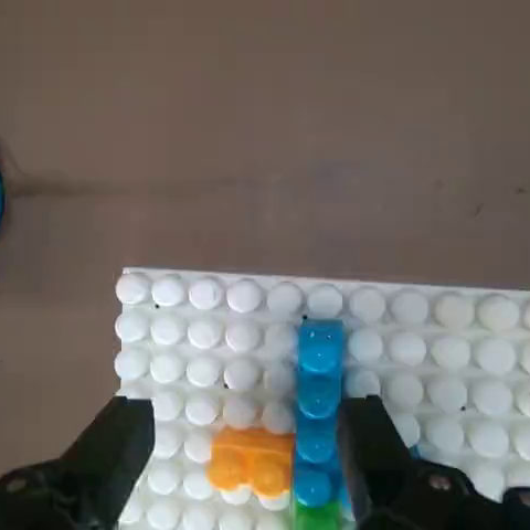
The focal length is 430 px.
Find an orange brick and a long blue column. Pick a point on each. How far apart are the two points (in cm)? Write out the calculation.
Orange brick: pixel (251, 457), depth: about 31.6 cm
Long blue column: pixel (318, 387), depth: about 29.7 cm
Gap in the image plane: about 7.5 cm
Depth gap = 31.6 - 29.7 = 1.9 cm
Straight-line distance = sqrt(gap in the image plane^2 + depth gap^2) = sqrt(7.5^2 + 1.9^2) = 7.7 cm
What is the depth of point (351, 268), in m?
0.354
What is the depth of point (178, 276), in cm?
34.7
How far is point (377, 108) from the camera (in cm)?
34.5
